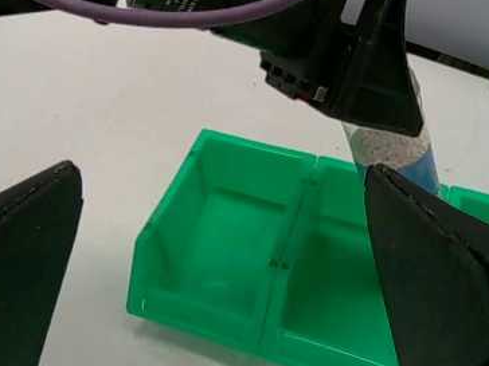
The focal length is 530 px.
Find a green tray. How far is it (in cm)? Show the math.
Pixel: (222, 272)
Edges: (259, 355), (326, 159)
Span in pixels = √((326 − 259)² + (355 − 159)²) = 207 px
Physical span ≈ 18.1 cm
Distance from the camera = focal length × physical span / span in pixels = 530 × 18.1 / 207 = 46.3 cm
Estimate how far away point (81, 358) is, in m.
0.450
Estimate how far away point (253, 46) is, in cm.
31.9
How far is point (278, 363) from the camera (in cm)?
43.8
